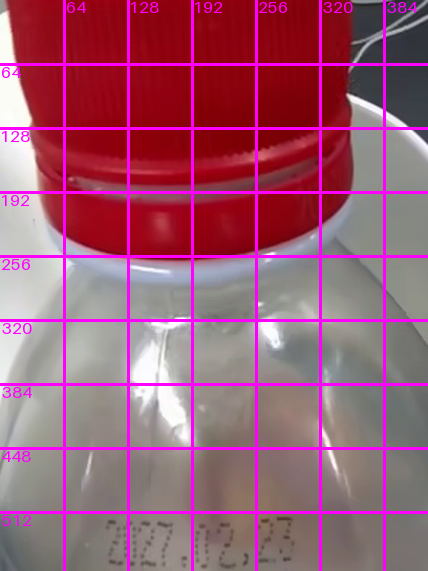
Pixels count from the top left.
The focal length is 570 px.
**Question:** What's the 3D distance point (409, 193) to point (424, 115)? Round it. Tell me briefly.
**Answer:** Best guess: 126 cm.

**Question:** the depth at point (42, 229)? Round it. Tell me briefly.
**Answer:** Depth: 59 cm.

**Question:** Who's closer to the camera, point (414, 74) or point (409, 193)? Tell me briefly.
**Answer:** Point (409, 193) sits closer.

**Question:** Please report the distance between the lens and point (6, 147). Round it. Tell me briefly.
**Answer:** 64 cm from the camera.

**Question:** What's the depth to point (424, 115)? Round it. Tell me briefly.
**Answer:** Roughly 145 cm.

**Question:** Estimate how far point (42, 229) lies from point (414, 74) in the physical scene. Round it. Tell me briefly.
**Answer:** About 126 cm.

